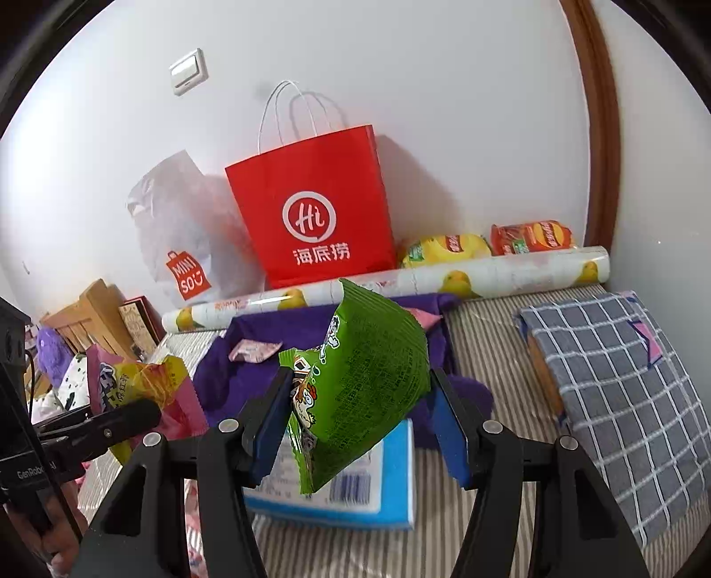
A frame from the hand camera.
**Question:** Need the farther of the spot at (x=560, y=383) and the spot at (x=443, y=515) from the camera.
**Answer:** The spot at (x=560, y=383).

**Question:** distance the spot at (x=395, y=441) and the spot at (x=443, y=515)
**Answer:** Approximately 0.089m.

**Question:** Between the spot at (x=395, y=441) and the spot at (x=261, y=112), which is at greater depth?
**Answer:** The spot at (x=261, y=112).

